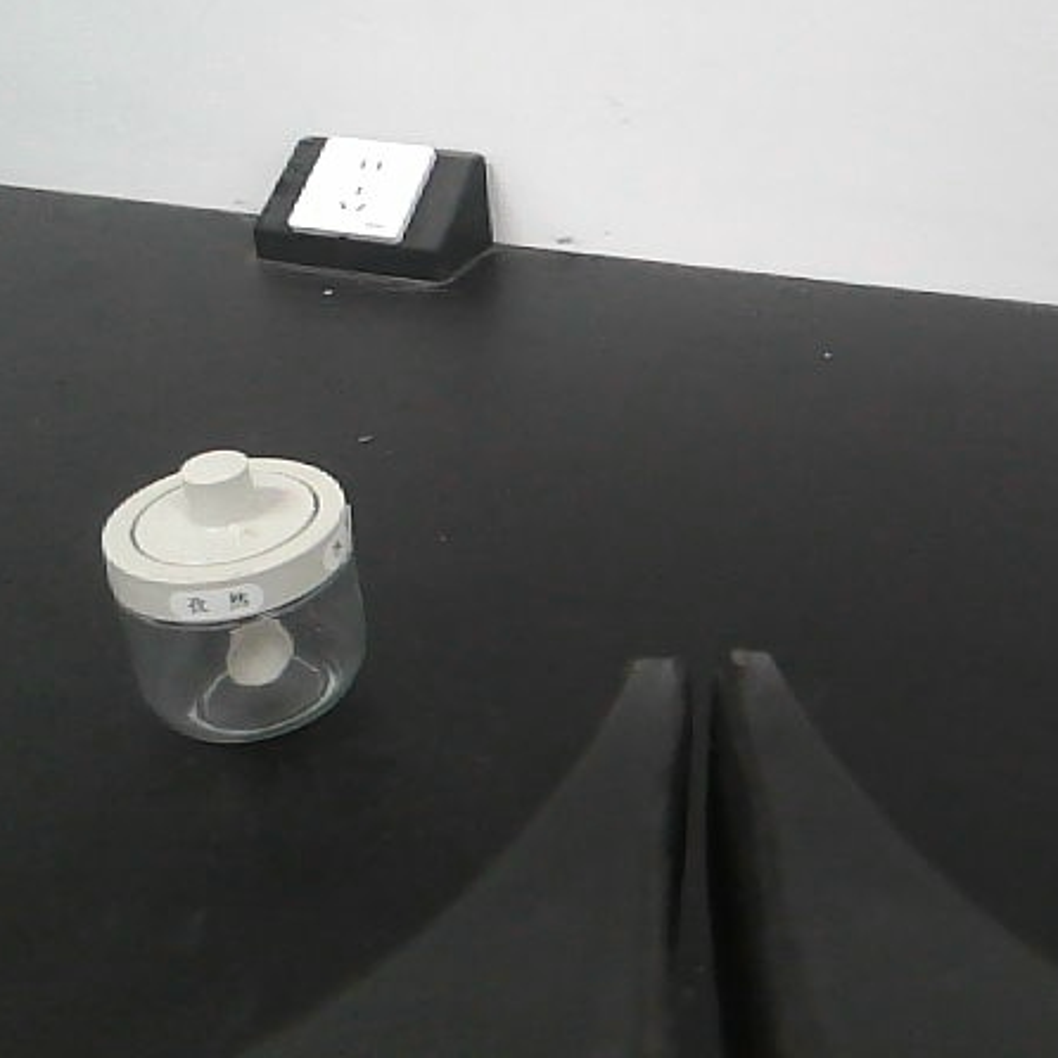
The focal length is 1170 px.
**Is the cream-white knobbed lid more than 2 inches in width?**
Yes

**What's the camera's distance to the cream-white knobbed lid? (in inches) Roughly is fine.**
16 inches

